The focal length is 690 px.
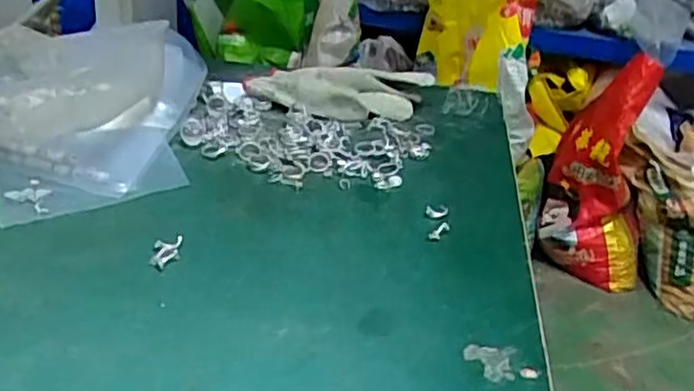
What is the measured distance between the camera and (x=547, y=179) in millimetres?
1828

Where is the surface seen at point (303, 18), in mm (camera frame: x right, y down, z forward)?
(-113, -463, 1795)

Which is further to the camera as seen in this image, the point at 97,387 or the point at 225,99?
the point at 225,99

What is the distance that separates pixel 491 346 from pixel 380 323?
0.242 ft

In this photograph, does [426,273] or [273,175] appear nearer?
[426,273]

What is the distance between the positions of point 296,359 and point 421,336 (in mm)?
85

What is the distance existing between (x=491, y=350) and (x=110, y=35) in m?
0.45

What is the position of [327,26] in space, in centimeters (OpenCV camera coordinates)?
(-4.6, -40.4, 163.8)

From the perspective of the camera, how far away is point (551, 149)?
1865mm

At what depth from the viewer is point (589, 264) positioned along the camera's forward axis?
1.82 m

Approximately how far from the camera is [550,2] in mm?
1660

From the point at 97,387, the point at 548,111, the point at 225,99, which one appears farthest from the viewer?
the point at 548,111

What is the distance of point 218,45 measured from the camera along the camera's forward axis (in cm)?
182.1

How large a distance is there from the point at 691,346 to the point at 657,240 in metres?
0.28

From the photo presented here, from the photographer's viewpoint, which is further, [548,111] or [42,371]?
[548,111]

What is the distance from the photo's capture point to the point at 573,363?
1552 millimetres

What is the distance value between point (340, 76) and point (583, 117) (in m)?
1.16

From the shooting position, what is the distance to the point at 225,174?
24.36 inches

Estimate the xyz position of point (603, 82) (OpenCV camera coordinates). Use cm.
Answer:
(69.8, -30.6, 186.4)

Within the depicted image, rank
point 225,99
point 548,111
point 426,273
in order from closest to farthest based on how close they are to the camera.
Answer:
point 426,273, point 225,99, point 548,111

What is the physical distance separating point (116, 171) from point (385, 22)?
139.0cm

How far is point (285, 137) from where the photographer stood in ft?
2.22

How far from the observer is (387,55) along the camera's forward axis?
1.97 metres
